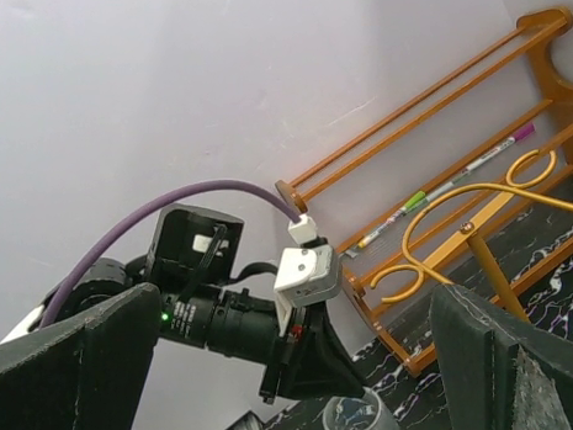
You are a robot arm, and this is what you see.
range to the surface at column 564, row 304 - 61.7 centimeters
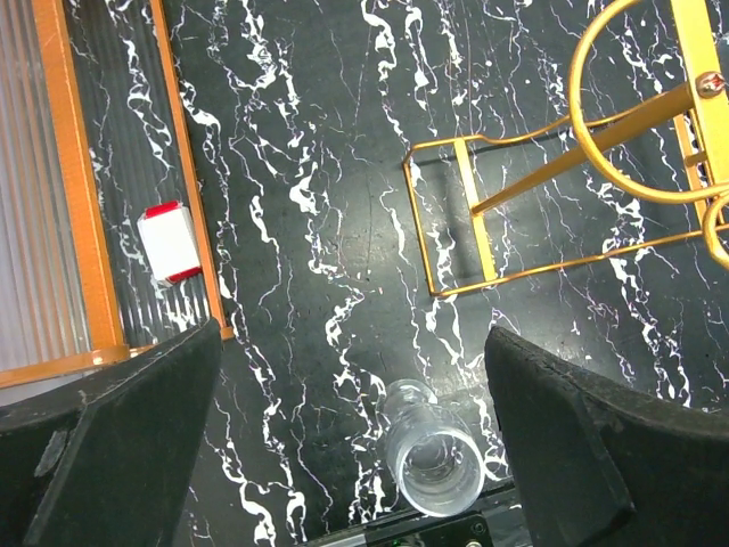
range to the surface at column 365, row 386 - 47.8 centimeters
